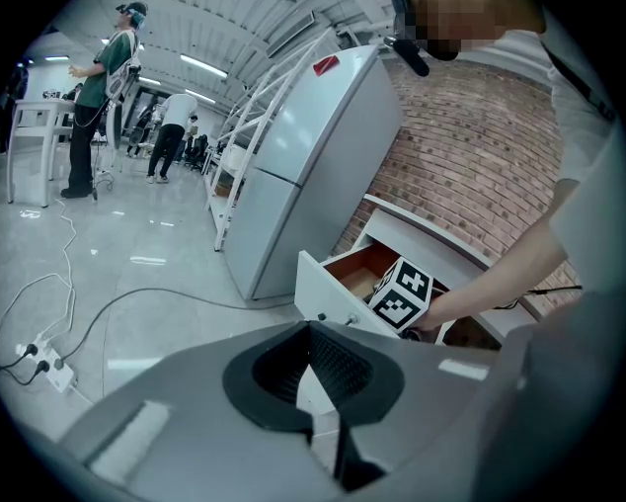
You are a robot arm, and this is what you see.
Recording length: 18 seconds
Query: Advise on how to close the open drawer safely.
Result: Make sure hands are clear of the drawer, then push its front in gently and evenly.
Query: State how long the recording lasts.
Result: 18 seconds
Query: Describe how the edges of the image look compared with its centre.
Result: The corners fade to black and the view is curved, as with a fisheye lens.
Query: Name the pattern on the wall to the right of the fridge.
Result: Brick pattern
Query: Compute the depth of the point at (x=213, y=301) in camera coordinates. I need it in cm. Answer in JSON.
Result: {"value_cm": 66.3}
